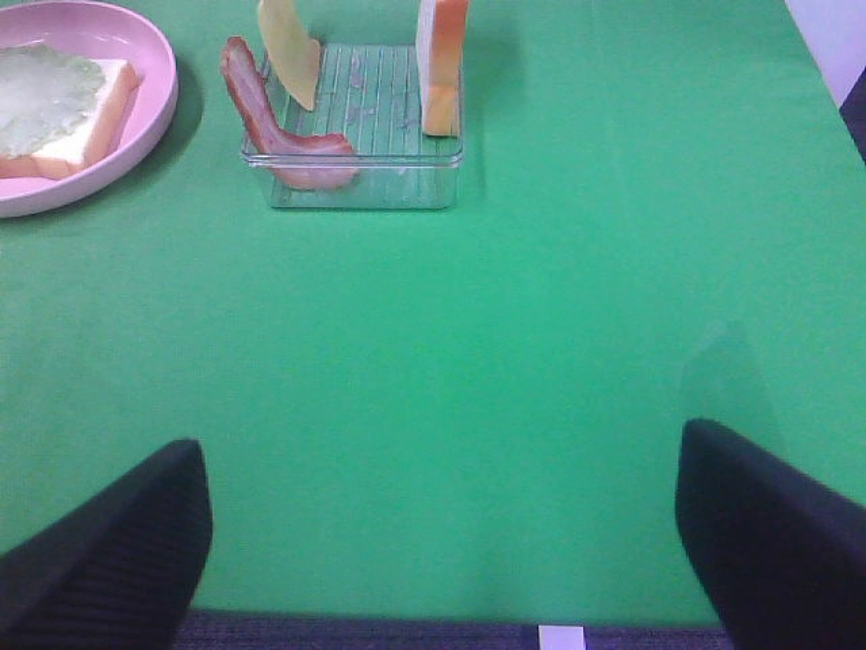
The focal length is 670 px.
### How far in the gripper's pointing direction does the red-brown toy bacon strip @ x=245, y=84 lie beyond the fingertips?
Roughly 322 mm.

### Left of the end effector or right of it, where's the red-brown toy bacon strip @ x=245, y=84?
Left.

